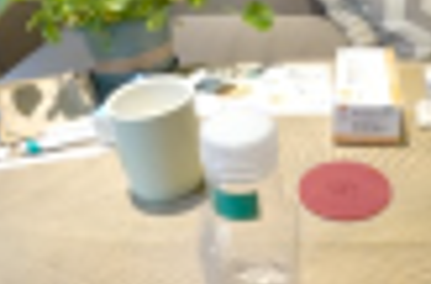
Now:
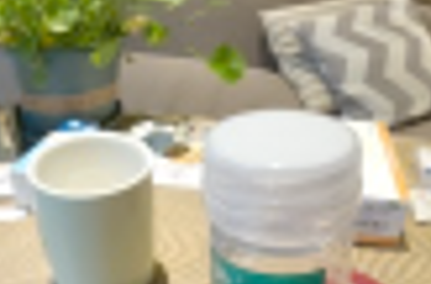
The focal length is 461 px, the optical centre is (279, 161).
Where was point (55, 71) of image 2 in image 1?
[118, 39]
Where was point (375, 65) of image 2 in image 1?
[412, 1]
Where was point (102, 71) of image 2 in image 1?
[157, 34]
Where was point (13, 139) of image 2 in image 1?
[91, 97]
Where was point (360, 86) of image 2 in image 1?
[400, 22]
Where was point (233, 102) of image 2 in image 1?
[286, 49]
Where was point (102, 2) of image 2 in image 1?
out of view
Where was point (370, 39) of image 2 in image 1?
out of view
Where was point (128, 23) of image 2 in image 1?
out of view
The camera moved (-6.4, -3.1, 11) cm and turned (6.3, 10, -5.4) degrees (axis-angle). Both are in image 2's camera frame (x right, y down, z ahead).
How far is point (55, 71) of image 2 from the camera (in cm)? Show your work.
Match in image 1: (118, 39)
Lens distortion: too large to triangulate
Depth ≈ 43.8 cm
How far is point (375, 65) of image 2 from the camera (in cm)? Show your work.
Match in image 1: (412, 1)
Lens distortion: too large to triangulate
Depth ≈ 119.6 cm
